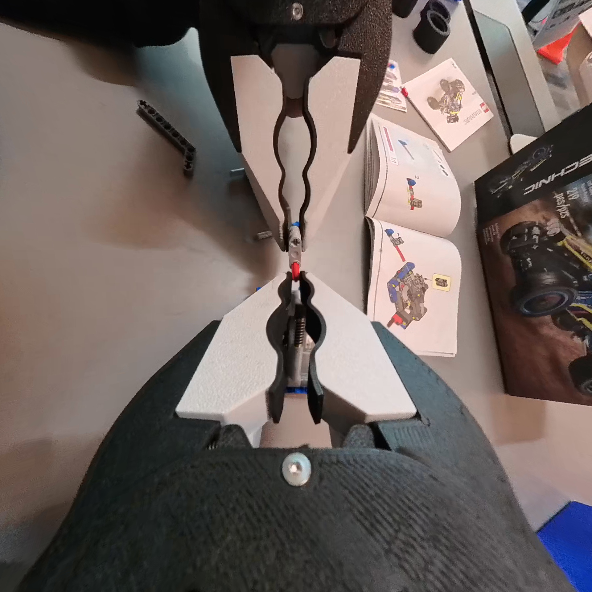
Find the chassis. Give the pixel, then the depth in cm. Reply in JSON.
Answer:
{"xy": [299, 352], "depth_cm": 15.0}

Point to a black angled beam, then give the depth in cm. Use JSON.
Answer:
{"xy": [167, 128], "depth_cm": 19.8}

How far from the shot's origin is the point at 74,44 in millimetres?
192

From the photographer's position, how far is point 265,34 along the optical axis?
119 mm

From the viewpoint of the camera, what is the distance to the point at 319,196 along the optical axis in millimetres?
150

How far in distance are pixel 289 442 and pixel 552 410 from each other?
0.307 metres

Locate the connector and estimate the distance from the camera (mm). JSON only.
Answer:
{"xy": [294, 243], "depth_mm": 161}

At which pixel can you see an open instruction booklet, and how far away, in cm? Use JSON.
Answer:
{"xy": [413, 288], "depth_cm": 23.9}

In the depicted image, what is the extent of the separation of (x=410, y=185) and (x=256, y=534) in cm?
28.5

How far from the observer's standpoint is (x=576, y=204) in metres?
0.218

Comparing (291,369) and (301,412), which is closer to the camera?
(291,369)

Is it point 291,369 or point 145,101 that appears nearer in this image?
point 291,369

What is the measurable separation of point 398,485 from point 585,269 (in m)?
0.282

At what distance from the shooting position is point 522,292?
25.1cm

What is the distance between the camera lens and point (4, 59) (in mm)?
174

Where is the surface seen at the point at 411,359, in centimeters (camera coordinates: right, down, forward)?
(3.7, 2.0, 7.9)

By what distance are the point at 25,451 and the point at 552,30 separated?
3.130 m

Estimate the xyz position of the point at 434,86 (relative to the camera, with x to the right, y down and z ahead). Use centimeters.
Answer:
(18.7, -28.3, 33.5)

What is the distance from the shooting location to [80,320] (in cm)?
15.7

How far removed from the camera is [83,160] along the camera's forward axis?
17.7 centimetres

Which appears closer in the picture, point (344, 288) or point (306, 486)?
point (306, 486)
